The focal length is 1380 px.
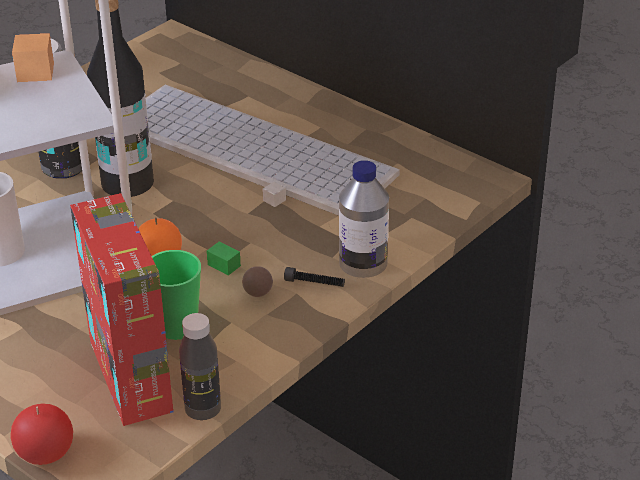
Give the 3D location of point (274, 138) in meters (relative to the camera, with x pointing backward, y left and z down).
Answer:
(-2.057, 0.068, -0.151)

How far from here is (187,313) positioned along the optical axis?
1704 mm

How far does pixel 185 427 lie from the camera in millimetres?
1609

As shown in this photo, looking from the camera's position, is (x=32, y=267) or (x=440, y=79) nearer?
(x=32, y=267)

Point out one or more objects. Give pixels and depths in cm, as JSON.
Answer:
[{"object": "block", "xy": [223, 258], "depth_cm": 181.9}, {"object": "bottle", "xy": [129, 112], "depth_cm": 189.0}]

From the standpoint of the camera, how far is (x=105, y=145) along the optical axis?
1.923 m

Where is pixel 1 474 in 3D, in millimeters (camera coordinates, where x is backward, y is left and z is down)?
(-2616, 604, 445)

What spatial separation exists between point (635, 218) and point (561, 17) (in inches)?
57.95

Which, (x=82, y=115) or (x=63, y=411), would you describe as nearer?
(x=63, y=411)

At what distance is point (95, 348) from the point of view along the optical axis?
1691 mm

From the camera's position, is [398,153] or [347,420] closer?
[398,153]

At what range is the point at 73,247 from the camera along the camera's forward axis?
1864 mm

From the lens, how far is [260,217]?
1.931 meters

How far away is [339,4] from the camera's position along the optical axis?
82.34 inches

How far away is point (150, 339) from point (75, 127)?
30.0 centimetres

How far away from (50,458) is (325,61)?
2.889 feet

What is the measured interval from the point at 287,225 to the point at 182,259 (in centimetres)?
23.6

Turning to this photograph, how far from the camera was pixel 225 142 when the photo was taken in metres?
2.050
